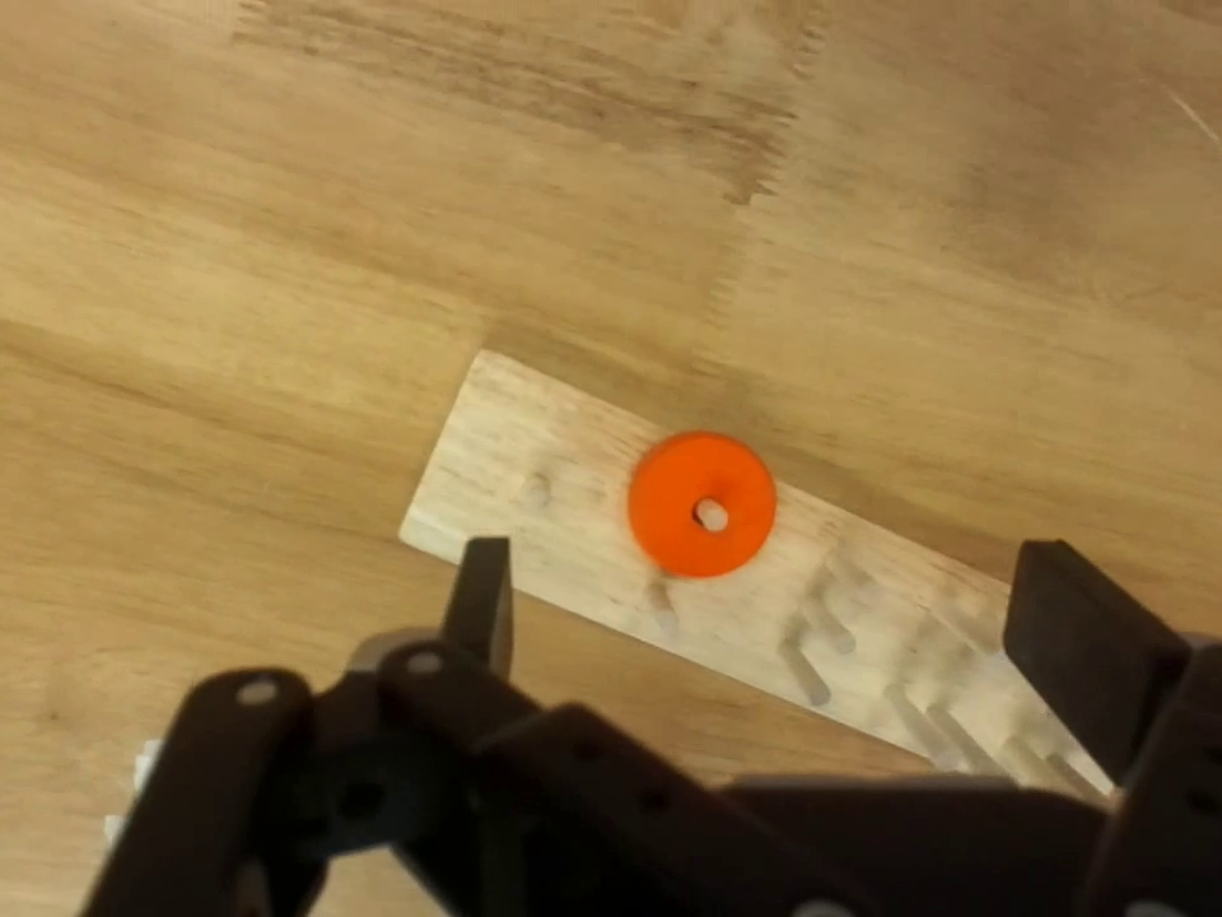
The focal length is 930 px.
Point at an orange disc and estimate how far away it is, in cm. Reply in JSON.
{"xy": [702, 504], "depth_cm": 24.4}
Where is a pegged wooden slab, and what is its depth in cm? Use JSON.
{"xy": [854, 622], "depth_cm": 26.1}
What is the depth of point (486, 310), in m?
0.237
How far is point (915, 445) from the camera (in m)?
0.255
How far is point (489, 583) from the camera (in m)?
0.136
